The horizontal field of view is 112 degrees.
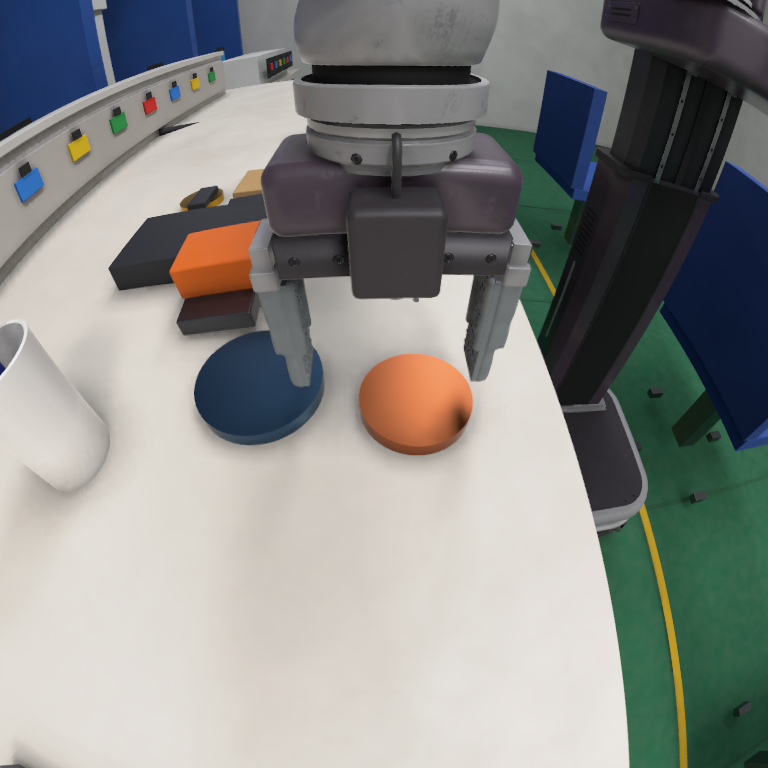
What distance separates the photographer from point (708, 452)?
1.15 meters

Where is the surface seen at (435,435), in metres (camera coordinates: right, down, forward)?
(0.032, 0.032, 0.239)

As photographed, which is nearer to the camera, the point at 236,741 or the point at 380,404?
the point at 236,741

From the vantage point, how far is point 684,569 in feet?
2.92

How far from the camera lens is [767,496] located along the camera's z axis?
1000 mm

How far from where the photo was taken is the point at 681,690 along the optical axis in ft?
2.12

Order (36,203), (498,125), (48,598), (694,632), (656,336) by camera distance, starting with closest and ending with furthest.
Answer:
(48,598) → (36,203) → (694,632) → (656,336) → (498,125)

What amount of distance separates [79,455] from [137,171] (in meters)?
0.73

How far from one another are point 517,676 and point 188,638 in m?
0.18

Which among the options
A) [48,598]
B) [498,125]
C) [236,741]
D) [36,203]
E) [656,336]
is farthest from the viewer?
[498,125]

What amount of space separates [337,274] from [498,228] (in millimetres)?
66

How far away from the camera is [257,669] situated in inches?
6.31

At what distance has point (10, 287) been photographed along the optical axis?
39.1 centimetres

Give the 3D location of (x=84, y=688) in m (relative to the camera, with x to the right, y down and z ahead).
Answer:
(-0.180, 0.183, 0.134)

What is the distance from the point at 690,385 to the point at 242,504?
6.000 feet

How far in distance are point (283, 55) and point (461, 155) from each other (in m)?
3.14

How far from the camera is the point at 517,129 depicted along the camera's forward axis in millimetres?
3646

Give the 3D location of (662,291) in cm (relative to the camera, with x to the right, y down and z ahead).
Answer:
(57.9, -19.2, 65.6)

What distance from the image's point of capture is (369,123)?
97 millimetres

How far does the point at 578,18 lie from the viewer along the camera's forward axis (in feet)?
8.10

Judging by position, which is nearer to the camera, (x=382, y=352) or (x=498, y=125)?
(x=382, y=352)

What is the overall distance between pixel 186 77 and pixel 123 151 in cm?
47.7
